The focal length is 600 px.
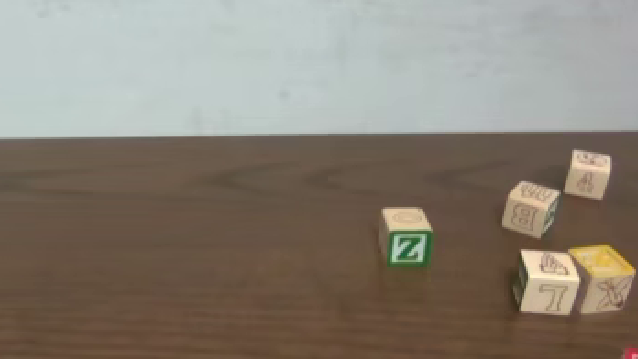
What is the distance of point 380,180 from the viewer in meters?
0.529

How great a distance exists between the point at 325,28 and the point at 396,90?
0.309 ft

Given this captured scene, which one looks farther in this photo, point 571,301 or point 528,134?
point 528,134

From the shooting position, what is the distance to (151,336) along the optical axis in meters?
0.342

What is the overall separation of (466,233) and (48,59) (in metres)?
0.413

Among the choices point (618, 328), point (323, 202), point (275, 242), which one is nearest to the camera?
point (618, 328)

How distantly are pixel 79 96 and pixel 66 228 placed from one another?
0.602ft

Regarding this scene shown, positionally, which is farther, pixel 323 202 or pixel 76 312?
pixel 323 202

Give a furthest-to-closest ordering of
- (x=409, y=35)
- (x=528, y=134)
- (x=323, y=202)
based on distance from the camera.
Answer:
(x=528, y=134) → (x=409, y=35) → (x=323, y=202)

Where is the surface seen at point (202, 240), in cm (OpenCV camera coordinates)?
(-8.7, 4.6, 43.6)

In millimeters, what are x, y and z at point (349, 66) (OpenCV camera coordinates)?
(27, -107, 588)

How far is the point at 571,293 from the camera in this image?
366mm

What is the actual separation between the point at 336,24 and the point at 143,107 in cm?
20.3

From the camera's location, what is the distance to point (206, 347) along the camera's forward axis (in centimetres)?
33.6

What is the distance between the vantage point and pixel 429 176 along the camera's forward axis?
1.770 ft

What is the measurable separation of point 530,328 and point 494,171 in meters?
0.216

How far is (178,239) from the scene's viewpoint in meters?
0.437

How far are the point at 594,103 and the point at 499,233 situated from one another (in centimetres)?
24.9

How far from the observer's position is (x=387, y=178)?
1.750ft

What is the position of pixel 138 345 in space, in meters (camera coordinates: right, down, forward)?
(-0.106, 0.097, 0.335)

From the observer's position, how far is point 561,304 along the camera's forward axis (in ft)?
1.217

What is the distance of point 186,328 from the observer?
1.143ft

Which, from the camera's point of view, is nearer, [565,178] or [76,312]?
[76,312]
